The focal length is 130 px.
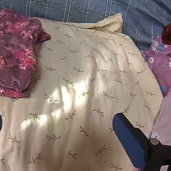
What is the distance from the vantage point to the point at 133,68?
1.300ft

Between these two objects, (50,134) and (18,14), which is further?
(18,14)

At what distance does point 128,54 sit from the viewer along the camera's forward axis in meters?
0.42

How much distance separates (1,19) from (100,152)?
0.42 metres

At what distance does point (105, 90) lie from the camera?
308mm

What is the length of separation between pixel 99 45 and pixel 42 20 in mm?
226

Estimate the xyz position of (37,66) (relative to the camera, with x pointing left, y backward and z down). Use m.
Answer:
(0.110, -0.288, -0.044)

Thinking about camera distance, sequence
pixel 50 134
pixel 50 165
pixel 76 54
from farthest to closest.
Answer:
pixel 76 54, pixel 50 134, pixel 50 165

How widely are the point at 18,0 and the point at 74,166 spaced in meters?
0.58

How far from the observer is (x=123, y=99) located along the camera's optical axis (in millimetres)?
307

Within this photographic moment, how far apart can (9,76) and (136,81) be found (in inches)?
12.64

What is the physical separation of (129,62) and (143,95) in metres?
0.12

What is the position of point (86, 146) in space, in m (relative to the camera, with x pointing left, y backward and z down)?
(-0.007, -0.225, 0.110)

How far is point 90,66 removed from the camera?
340mm

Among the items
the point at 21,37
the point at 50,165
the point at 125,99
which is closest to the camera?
the point at 50,165

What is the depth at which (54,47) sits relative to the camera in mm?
356

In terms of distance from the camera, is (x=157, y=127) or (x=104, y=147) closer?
(x=104, y=147)

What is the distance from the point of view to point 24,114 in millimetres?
212

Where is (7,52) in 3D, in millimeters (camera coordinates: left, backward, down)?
(144, -211, -61)

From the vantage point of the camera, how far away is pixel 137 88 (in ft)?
1.13

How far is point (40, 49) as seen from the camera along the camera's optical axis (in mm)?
328

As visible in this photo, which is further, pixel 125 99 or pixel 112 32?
pixel 112 32
